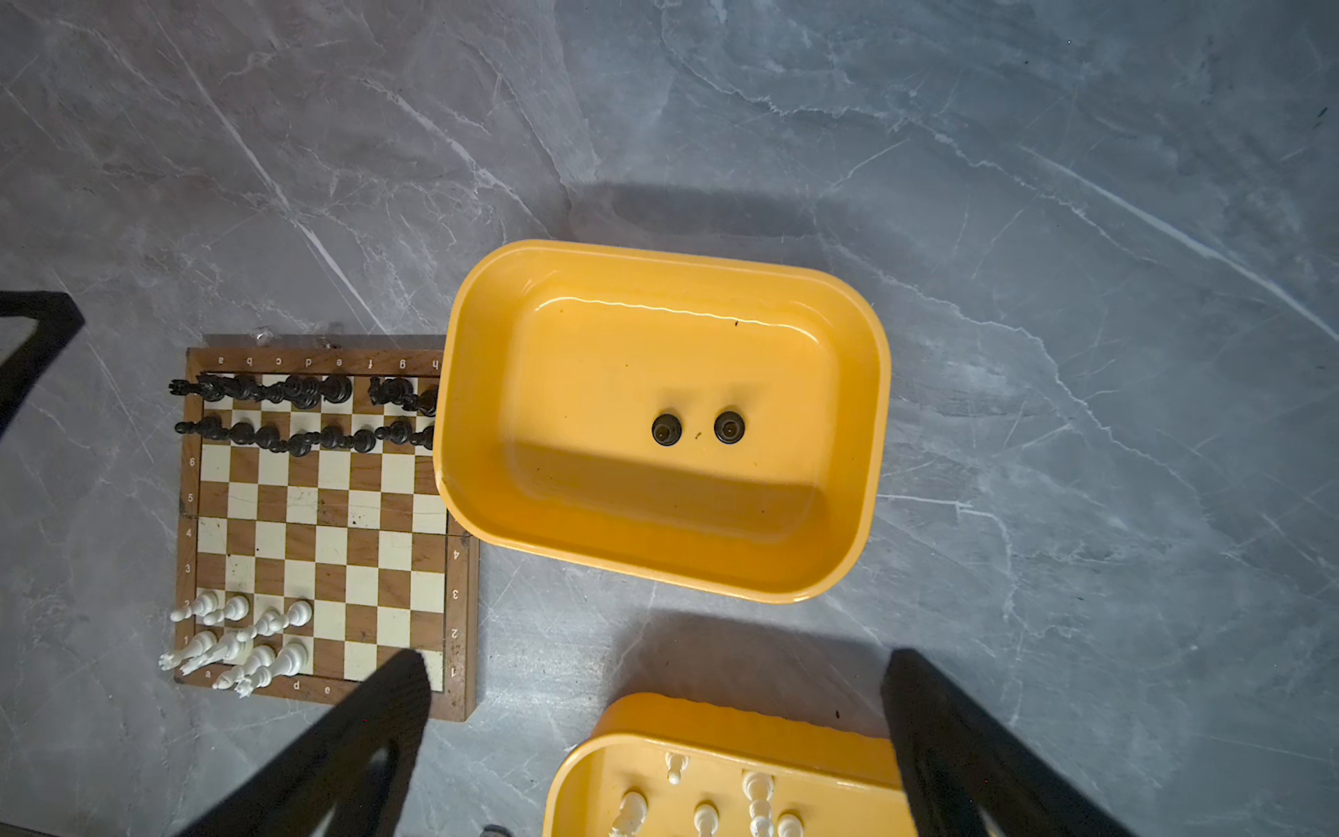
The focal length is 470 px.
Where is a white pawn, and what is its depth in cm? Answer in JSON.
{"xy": [202, 640], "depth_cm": 34.6}
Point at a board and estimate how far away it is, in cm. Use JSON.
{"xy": [332, 527], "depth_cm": 34.0}
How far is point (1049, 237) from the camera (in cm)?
28.6
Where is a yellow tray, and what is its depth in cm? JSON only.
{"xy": [593, 338], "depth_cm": 32.4}
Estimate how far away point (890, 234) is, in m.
0.300
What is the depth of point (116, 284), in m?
0.393
